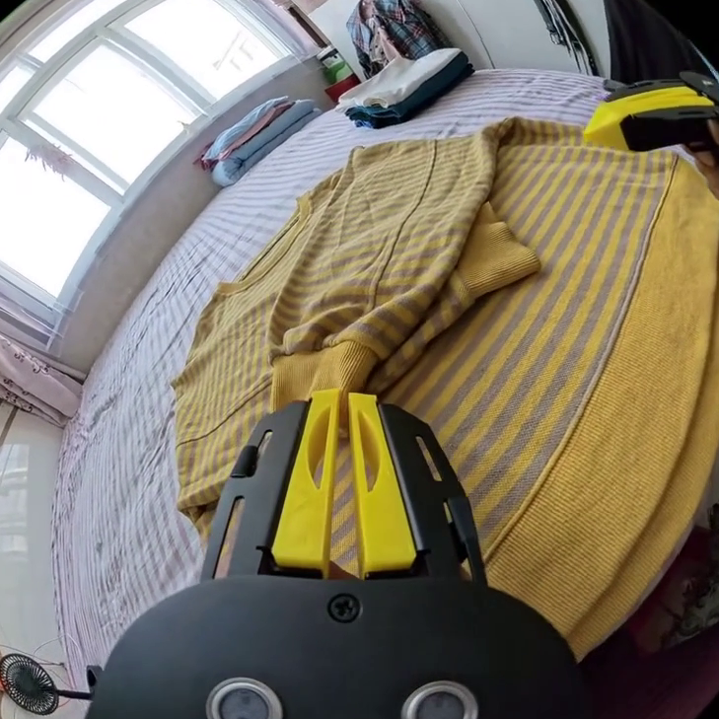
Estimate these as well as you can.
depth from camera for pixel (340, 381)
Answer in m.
0.21
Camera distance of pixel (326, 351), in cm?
24
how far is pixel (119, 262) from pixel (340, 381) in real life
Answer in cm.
191
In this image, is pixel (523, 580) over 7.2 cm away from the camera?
Yes
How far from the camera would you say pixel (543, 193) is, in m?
0.24
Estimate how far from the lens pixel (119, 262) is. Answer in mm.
1271
